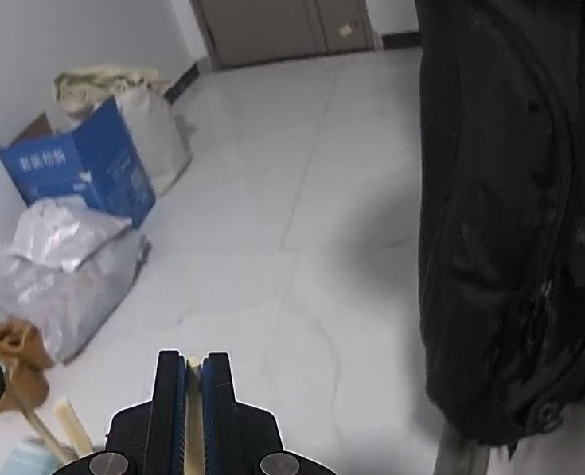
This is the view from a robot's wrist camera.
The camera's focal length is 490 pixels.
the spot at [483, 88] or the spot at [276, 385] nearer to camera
The spot at [483, 88]
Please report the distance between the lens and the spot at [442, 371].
39.6 centimeters
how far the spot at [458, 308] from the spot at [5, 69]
140.1 centimeters
